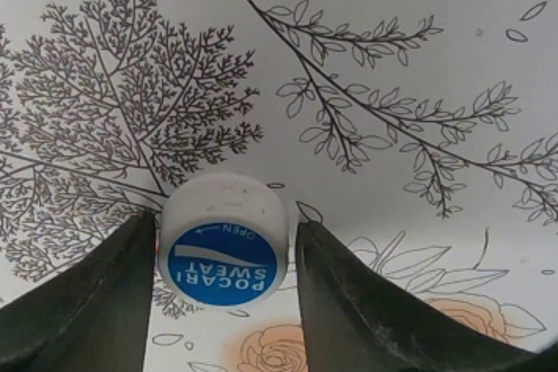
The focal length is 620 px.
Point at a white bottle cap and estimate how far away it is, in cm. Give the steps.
Position in the image: (222, 247)
Endpoints: (223, 173), (223, 306)
Apparent size = 306 - 173 = 133 px
True size: about 3.1 cm
Distance = focal length * true size / apparent size = 620 * 3.1 / 133 = 14.5 cm
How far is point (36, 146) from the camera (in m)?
0.14
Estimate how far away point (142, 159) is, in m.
0.14
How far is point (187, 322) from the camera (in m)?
0.17
